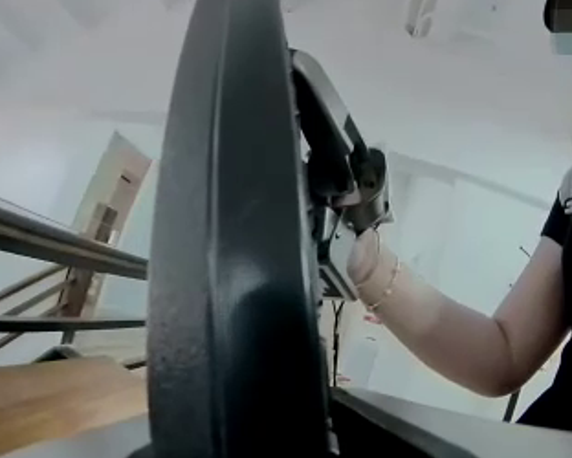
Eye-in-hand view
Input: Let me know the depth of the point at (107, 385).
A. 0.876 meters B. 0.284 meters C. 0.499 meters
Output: C
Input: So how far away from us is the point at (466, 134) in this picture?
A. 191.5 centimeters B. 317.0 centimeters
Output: A
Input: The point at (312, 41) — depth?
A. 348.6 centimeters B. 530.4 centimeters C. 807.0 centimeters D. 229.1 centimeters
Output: D
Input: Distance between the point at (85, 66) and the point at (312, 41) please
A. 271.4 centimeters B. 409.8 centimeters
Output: A
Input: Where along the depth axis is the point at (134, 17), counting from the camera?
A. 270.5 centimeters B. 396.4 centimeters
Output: A
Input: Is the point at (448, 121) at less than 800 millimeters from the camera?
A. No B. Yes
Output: A
